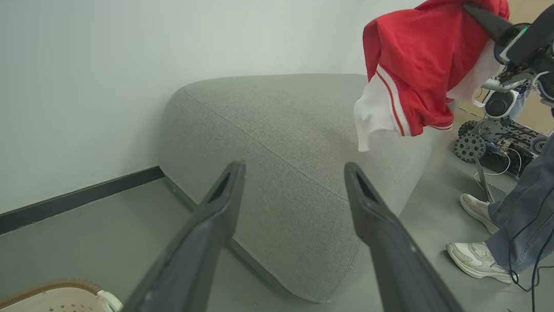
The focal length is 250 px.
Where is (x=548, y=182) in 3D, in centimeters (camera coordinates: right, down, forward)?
(79.9, 7.6, 64.4)

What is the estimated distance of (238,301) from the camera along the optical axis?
539 mm

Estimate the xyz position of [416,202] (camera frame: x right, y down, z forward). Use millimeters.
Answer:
(632, 209, 1067)

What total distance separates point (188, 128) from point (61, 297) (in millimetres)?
346

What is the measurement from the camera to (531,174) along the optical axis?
2.406 feet

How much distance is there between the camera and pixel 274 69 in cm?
88.2

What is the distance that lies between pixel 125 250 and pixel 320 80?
74.8 cm

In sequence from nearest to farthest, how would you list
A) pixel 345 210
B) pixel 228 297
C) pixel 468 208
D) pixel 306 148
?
pixel 345 210 → pixel 306 148 → pixel 228 297 → pixel 468 208

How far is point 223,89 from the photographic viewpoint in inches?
22.84

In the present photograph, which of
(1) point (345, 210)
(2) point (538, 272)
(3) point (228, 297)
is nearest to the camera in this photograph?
(1) point (345, 210)

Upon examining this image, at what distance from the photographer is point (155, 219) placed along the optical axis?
25.35 inches

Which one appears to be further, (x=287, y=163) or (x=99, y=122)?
(x=99, y=122)

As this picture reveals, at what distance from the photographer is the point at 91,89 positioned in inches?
20.18

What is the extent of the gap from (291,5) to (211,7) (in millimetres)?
295

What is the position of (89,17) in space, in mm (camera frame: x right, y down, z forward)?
(-333, -247, 446)

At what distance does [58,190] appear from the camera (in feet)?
1.853

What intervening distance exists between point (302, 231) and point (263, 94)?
0.340m

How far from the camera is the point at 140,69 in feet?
1.846

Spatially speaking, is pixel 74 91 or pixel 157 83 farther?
pixel 157 83

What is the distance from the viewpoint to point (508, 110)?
1.603 meters

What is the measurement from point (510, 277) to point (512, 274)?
18mm

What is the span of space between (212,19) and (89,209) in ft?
1.822

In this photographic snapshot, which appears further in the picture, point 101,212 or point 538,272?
point 538,272
